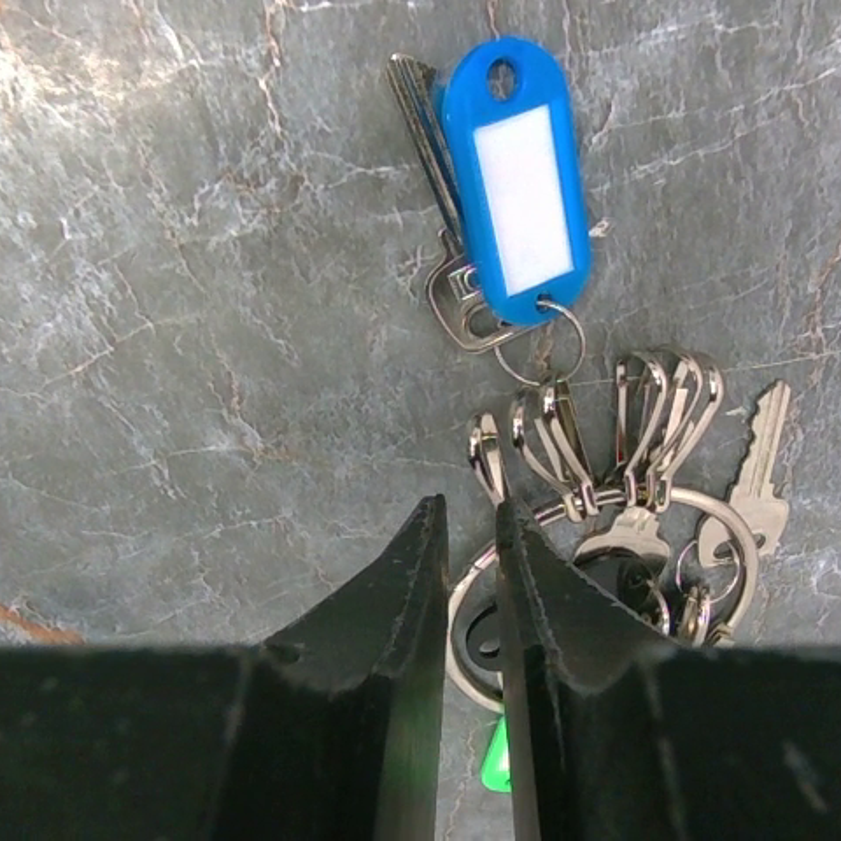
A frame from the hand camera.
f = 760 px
Is the target, the loose-looking silver key at (763,461), left or right of where the fingers are?
Right
Teleop check — nudging the hand 60 mm forward, would it still be short of the blue-tagged key at (519,176)?
No
sideways offset the blue-tagged key at (519,176) vs gripper
(Unit: millimeters)
8 mm right
remaining TCP advance to the loose-looking silver key at (763,461) in millimeters?
Approx. 24 mm
